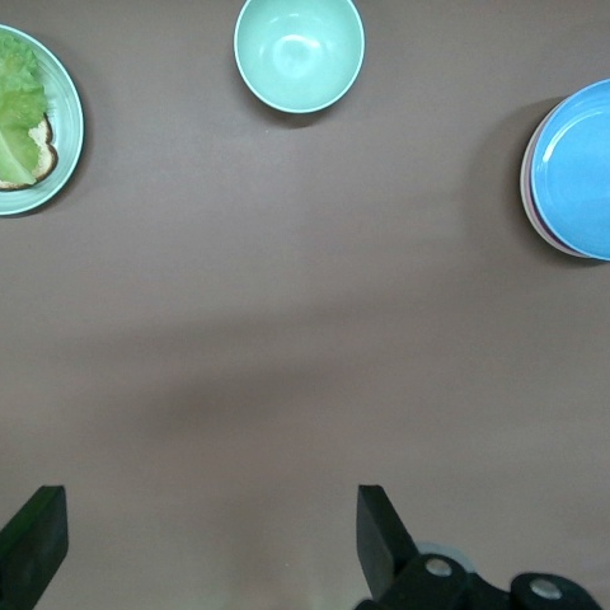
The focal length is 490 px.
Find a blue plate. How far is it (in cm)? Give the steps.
Pixel: (589, 165)
Endpoints: (589, 87), (589, 256)
Apparent span = 256 - 87 = 169 px
Physical span ≈ 19.1 cm
Distance = focal length * physical span / apparent span = 490 * 19.1 / 169 = 55.4 cm
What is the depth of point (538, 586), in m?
0.096
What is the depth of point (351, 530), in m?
0.663
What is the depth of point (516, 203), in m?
0.593
